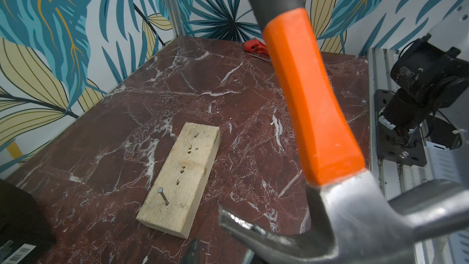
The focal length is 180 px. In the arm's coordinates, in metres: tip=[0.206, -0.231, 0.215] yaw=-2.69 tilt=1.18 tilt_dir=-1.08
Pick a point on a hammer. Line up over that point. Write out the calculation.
Hammer: pixel (355, 245)
Going straight down, the gripper lands at: (223, 244)
Offset right in the picture: about 0.054 m
Offset up in the picture: about -0.007 m
Picture right, in the arm's axes = (cos(yaw), sin(yaw)) = (cos(-2.69), sin(-2.69)) = (-0.900, -0.436)
Picture up, in the arm's axes = (-sin(yaw), cos(yaw)) = (0.436, -0.900)
Move = offset right * picture right + offset up * picture up = 0.054 * (-0.900, -0.436) + (-0.007) * (0.436, -0.900) = (-0.052, -0.017) m
New position = tip + move = (0.206, -0.231) + (-0.052, -0.017) = (0.154, -0.248) m
Distance to move = sqrt((-0.052)^2 + (-0.017)^2) = 0.055 m
Lined up before moving (within 0.02 m)? 0.055 >= 0.02, so no
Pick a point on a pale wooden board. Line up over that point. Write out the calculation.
Pale wooden board: pixel (182, 181)
Going straight down, the gripper lands at: (223, 244)
Offset right in the picture: about -0.087 m
Offset up in the picture: about 0.131 m
Picture right, in the arm's axes = (cos(yaw), sin(yaw)) = (cos(-2.69), sin(-2.69)) = (-0.900, -0.436)
Picture up, in the arm's axes = (-sin(yaw), cos(yaw)) = (0.436, -0.900)
Move = offset right * picture right + offset up * picture up = -0.087 * (-0.900, -0.436) + 0.131 * (0.436, -0.900) = (0.135, -0.080) m
New position = tip + move = (0.206, -0.231) + (0.135, -0.080) = (0.341, -0.311) m
Distance to move = sqrt(0.135^2 + (-0.080)^2) = 0.157 m
Lined up before moving (within 0.02 m)? 0.157 >= 0.02, so no
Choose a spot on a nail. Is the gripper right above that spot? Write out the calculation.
Nail: pixel (160, 189)
Going straight down, the gripper lands at: (223, 244)
Offset right in the picture: about -0.100 m
Offset up in the picture: about 0.095 m
Picture right, in the arm's axes = (cos(yaw), sin(yaw)) = (cos(-2.69), sin(-2.69)) = (-0.900, -0.436)
Picture up, in the arm's axes = (-sin(yaw), cos(yaw)) = (0.436, -0.900)
Move = offset right * picture right + offset up * picture up = -0.100 * (-0.900, -0.436) + 0.095 * (0.436, -0.900) = (0.131, -0.042) m
New position = tip + move = (0.206, -0.231) + (0.131, -0.042) = (0.337, -0.273) m
Distance to move = sqrt(0.131^2 + (-0.042)^2) = 0.138 m
Lined up (within 0.02 m)? 0.138 >= 0.02, so no
